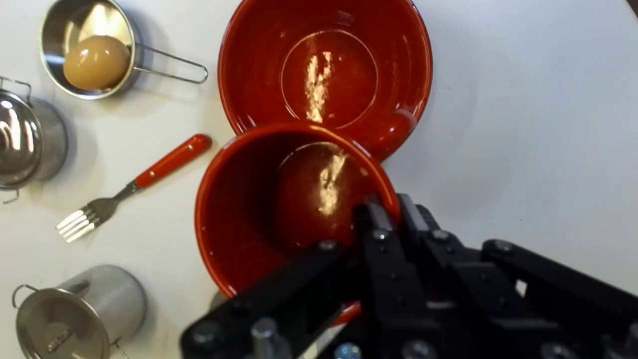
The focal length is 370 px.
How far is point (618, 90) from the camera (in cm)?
29.3
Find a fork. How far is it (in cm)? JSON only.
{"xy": [85, 220], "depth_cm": 39.2}
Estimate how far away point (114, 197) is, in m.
0.38
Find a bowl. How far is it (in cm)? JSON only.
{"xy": [324, 65], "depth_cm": 31.9}
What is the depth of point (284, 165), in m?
0.23
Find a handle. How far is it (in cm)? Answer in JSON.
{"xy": [198, 143], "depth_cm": 34.5}
